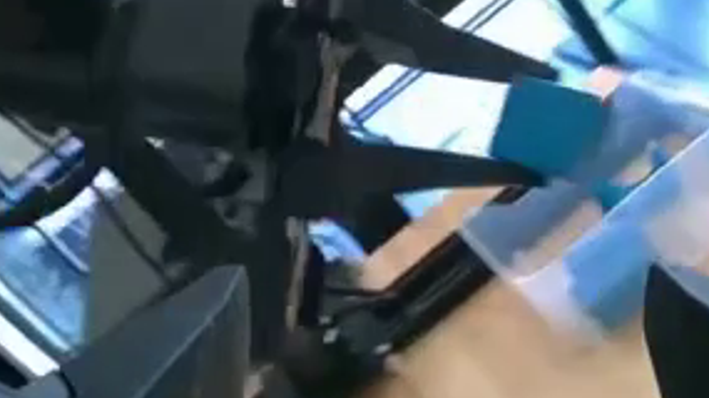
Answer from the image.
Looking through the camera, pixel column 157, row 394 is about 3 inches away.
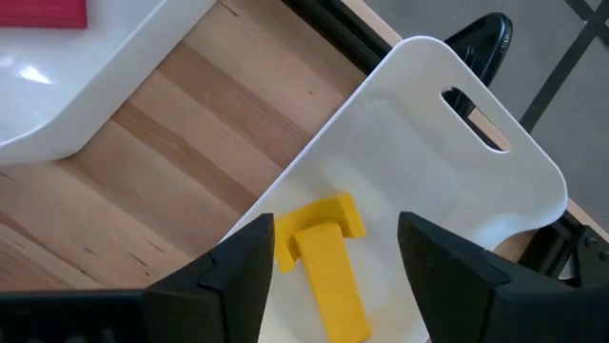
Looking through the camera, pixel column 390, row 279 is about 10 inches away.
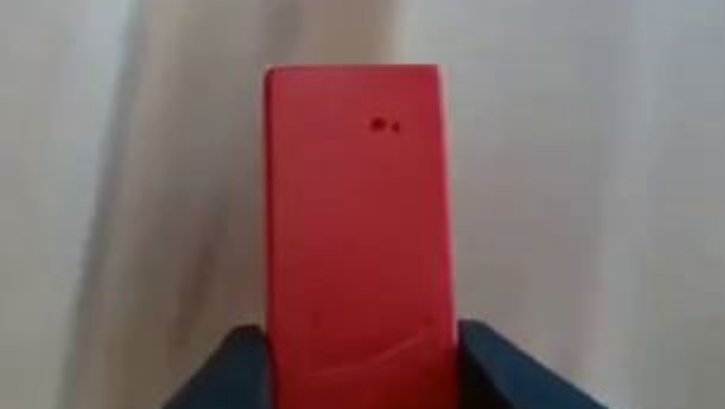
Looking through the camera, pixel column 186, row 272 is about 5 inches away.
